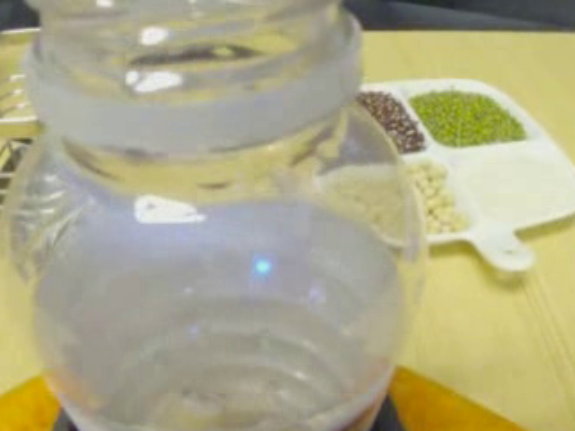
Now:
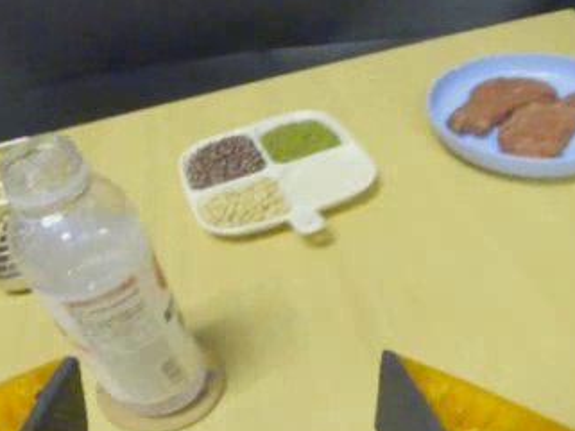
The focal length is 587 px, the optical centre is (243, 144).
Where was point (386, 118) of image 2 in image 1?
[573, 117]
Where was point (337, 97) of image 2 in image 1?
[503, 75]
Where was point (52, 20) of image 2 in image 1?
out of view
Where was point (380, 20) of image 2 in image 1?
out of view
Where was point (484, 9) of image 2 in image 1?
out of view
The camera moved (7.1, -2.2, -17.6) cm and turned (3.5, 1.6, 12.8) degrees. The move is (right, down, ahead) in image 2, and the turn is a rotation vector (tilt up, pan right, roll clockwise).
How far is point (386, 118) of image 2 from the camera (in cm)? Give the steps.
Same point in image 1: (573, 117)
Lens distortion: too large to triangulate
Depth by eye ~ 54.2 cm
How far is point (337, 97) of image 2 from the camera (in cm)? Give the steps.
Same point in image 1: (503, 75)
Lens distortion: too large to triangulate
Depth by eye ~ 59.8 cm
